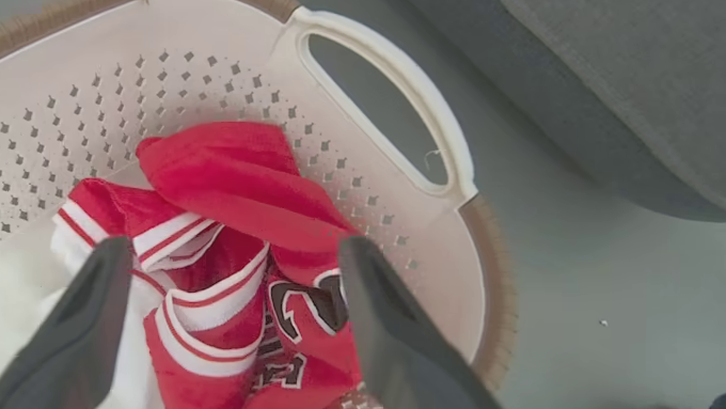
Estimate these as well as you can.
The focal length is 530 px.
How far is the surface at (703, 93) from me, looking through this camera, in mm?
306
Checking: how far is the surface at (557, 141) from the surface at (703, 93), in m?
0.100
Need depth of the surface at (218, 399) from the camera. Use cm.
23.2
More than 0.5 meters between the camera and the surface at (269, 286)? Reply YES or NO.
NO
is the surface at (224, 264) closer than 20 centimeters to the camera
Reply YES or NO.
NO
